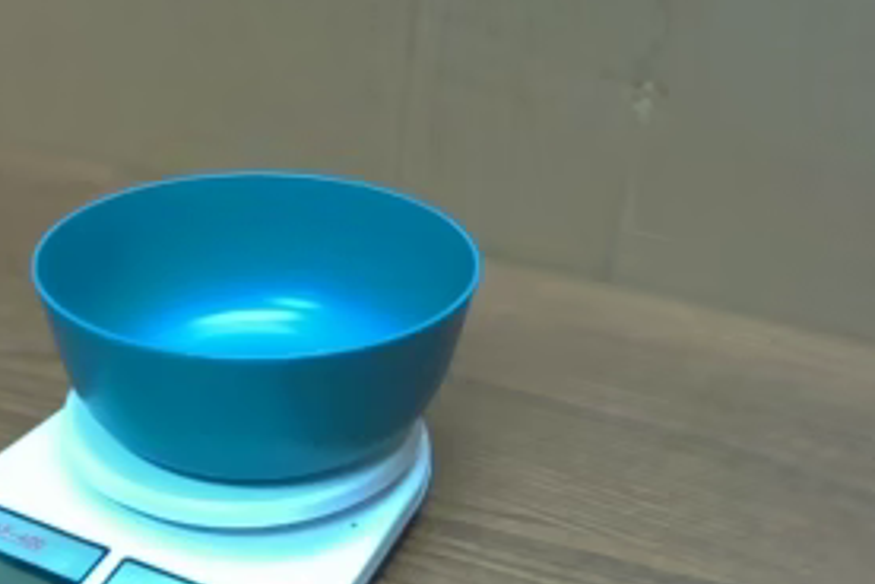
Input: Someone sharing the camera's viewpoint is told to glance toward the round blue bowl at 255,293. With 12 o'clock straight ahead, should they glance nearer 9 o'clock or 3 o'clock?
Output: 9 o'clock
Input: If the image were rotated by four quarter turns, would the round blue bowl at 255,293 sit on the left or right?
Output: left
